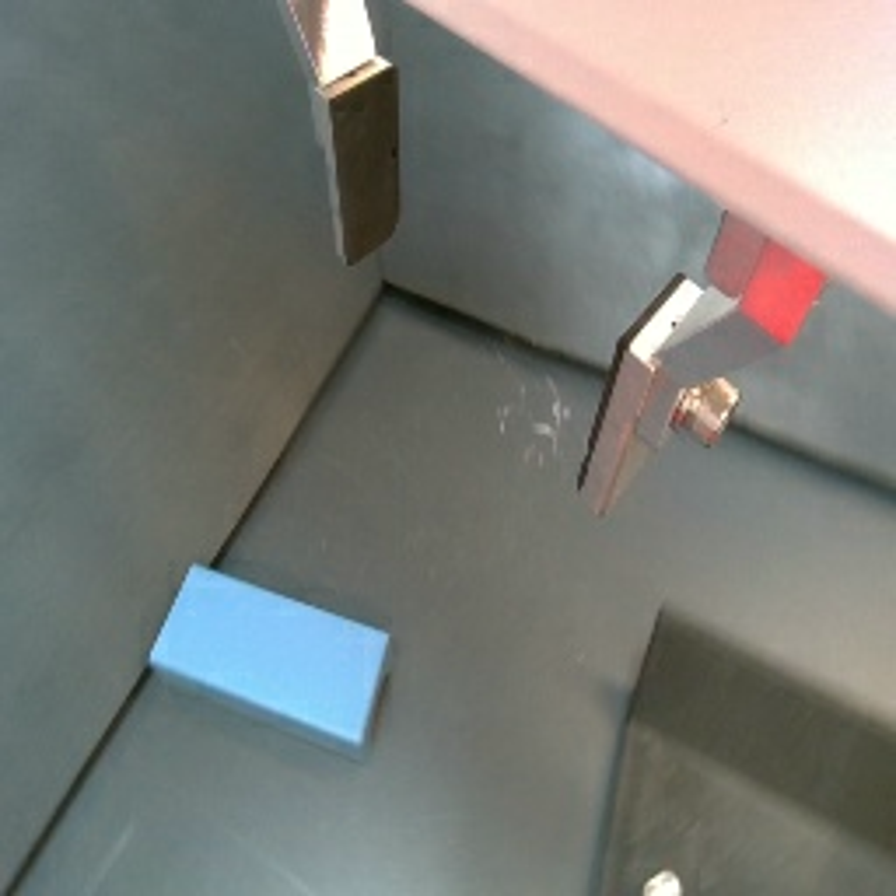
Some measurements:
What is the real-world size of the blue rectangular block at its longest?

3.9 inches.

